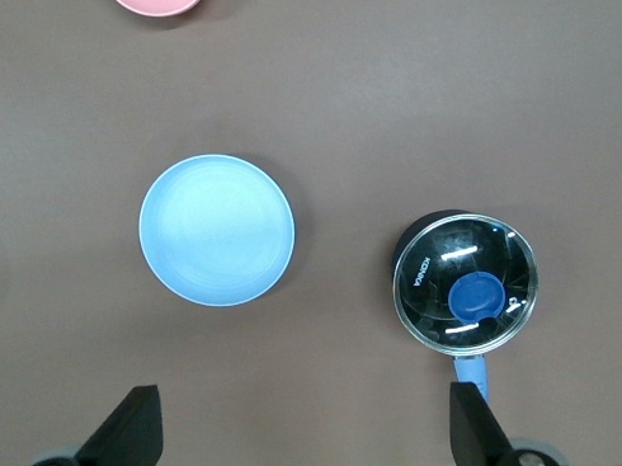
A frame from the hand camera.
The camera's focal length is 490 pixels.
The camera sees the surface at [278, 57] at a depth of 0.617 metres.
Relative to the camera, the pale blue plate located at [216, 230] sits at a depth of 0.663 metres.
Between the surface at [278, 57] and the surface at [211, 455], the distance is 0.559 metres.
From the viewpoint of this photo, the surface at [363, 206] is 0.645 metres away.
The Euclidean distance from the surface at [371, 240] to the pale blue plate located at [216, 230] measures 0.206 metres.
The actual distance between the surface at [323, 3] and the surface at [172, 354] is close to 0.509 metres.
